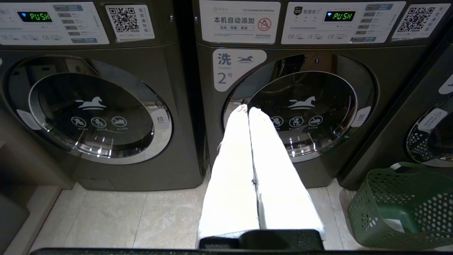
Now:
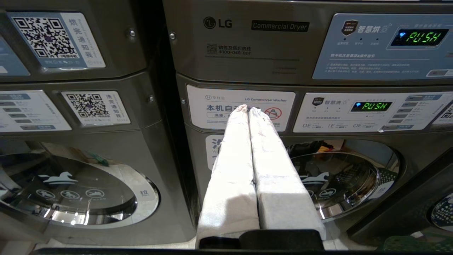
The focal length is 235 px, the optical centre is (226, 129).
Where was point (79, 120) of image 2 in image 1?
[115, 35]
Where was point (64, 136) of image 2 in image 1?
[103, 51]
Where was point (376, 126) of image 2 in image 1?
[346, 37]
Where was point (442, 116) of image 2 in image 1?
[398, 30]
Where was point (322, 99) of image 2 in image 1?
[301, 8]
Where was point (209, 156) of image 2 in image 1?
[216, 73]
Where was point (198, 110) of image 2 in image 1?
[208, 24]
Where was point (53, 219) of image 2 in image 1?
[83, 150]
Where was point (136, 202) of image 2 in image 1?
[153, 130]
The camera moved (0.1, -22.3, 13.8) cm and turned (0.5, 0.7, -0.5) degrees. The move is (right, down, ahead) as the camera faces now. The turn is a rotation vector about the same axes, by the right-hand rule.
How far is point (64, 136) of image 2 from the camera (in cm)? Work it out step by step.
Match in image 1: (103, 51)
Lens distortion: small
Without the rotation = (103, 51) rotated by (-0.5, -0.7, 0.5) degrees = (100, 52)
Shift in y = 52 - 136 = -84 px
Pixels from centre = 52 - 129 = -77 px
Depth = (focal length · move down - pixels from centre · move ahead) / shift = (235 · (-22.3) - (-77) · 13.8) / (-84) = (-5240.5 - (-1062.6)) / (-84) = -4177.9 / (-84) = 49.7 cm
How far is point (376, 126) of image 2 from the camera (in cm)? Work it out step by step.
Match in image 1: (346, 37)
Lens distortion: small
Without the rotation = (346, 37) rotated by (-0.5, -0.7, 0.5) degrees = (343, 41)
Shift in y = 41 - 126 = -85 px
Pixels from centre = 41 - 129 = -88 px
Depth = (focal length · move down - pixels from centre · move ahead) / shift = (235 · (-22.3) - (-88) · 13.8) / (-85) = (-5240.5 - (-1214.4)) / (-85) = -4026.1 / (-85) = 47.4 cm
